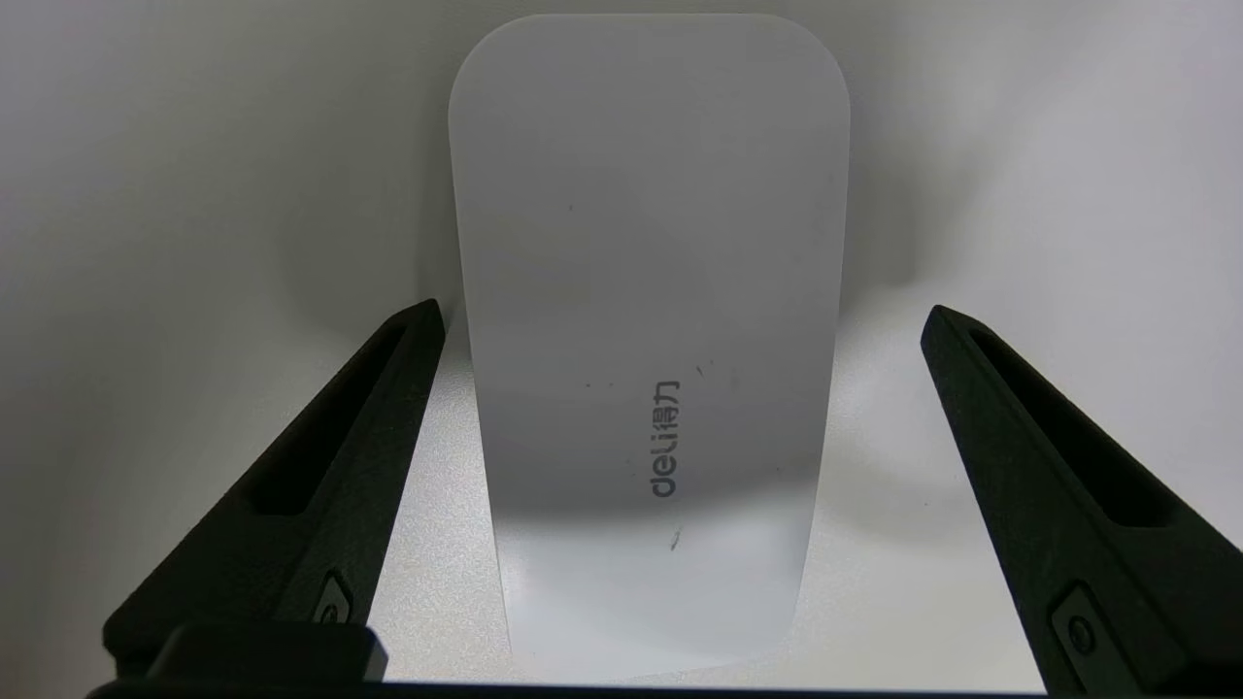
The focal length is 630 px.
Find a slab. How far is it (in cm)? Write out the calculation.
Pixel: (646, 292)
Edges: (470, 348), (834, 343)
Size in pixels = √((834 − 470)² + (348 − 343)²) = 364 px
True size ≈ 5.8 cm
Distance = focal length × true size ÷ size in pixels = 630 × 5.8 ÷ 364 = 10.0 cm
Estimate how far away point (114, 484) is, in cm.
12.6
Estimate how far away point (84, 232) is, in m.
0.106
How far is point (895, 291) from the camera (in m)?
0.137
